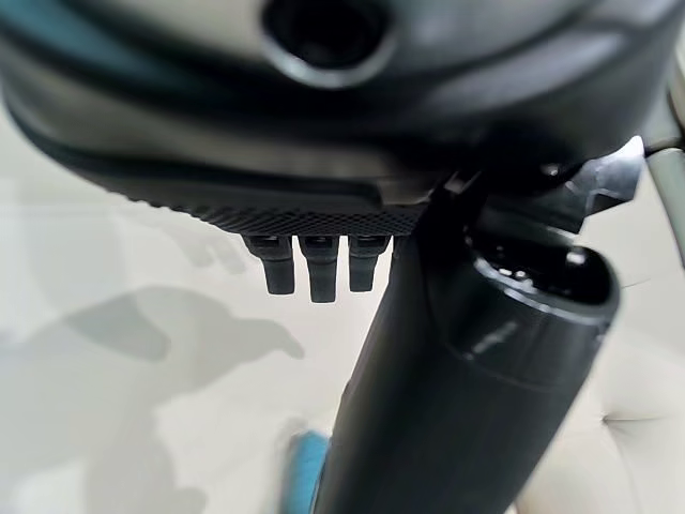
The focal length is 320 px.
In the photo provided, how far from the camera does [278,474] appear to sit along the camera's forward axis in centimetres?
24.4

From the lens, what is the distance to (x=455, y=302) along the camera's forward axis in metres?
0.06

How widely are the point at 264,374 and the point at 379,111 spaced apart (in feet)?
0.78

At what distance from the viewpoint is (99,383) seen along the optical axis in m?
0.19

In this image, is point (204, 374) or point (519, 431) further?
point (204, 374)

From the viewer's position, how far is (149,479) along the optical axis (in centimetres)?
19.3

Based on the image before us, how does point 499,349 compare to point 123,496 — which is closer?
point 499,349

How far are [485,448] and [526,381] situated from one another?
18mm

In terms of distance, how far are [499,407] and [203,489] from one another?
22.6 centimetres

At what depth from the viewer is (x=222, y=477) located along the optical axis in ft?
0.72

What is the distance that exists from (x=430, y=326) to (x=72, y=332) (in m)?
0.21

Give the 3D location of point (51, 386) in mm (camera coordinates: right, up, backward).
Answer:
(-167, -64, -176)

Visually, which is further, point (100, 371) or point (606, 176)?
point (100, 371)

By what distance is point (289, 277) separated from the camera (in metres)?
0.16

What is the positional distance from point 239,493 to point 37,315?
0.543 feet

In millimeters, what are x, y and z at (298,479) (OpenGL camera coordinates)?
(-43, -152, -236)

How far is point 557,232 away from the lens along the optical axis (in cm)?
6.5

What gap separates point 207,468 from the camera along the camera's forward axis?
213 millimetres

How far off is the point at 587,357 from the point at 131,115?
0.09 metres

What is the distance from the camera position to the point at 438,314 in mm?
66

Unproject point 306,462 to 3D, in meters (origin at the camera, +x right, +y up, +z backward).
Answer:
(-0.037, -0.140, -0.237)
